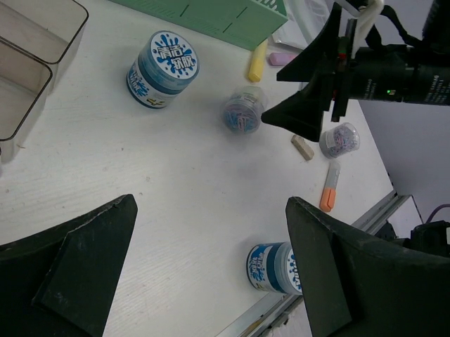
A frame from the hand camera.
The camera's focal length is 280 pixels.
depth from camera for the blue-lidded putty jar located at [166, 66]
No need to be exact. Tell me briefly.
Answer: Its depth is about 298 millimetres.
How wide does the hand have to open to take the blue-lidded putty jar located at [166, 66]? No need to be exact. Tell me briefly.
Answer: I'd put it at 62 millimetres.
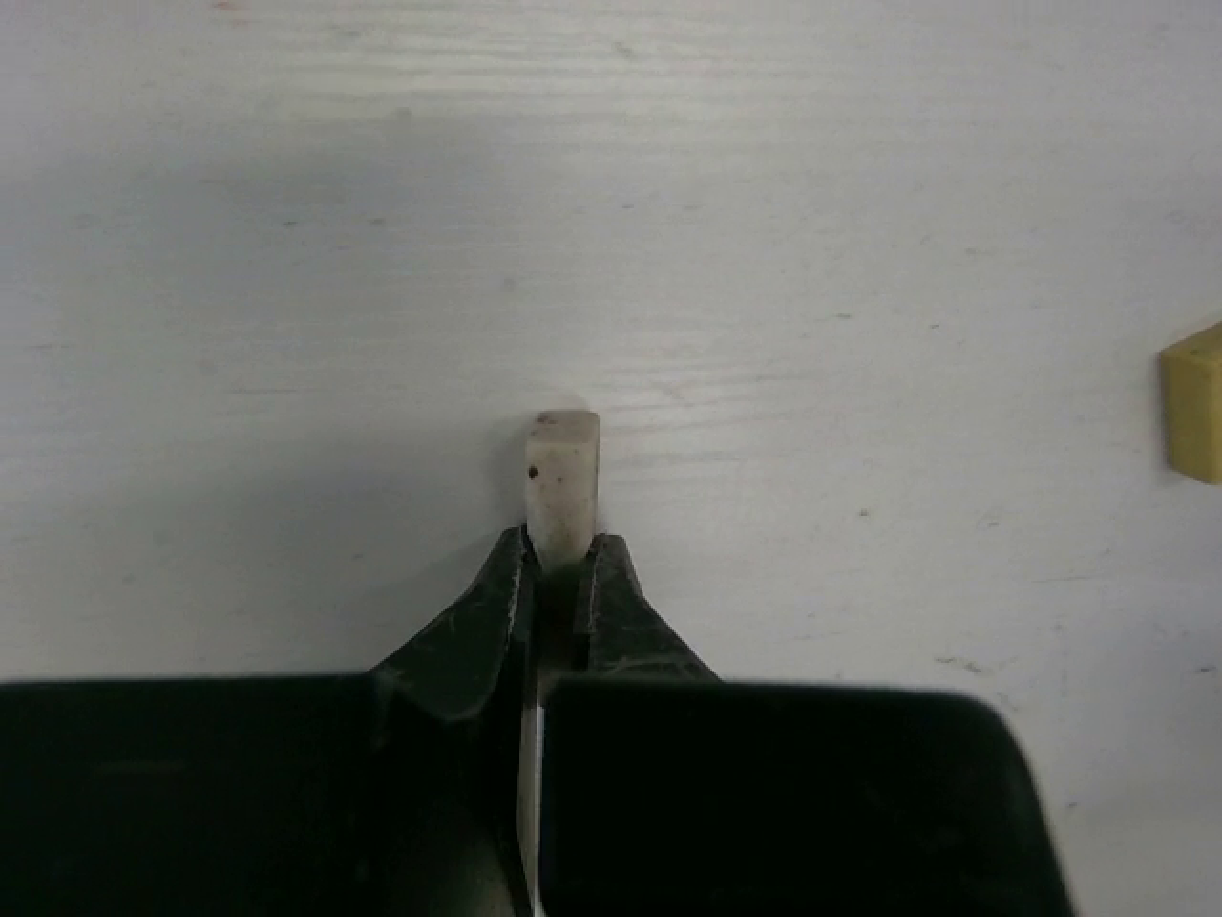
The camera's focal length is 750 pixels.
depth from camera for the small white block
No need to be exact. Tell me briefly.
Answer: Its depth is about 132 millimetres.
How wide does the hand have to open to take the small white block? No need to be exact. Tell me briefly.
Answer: I'd put it at 13 millimetres.
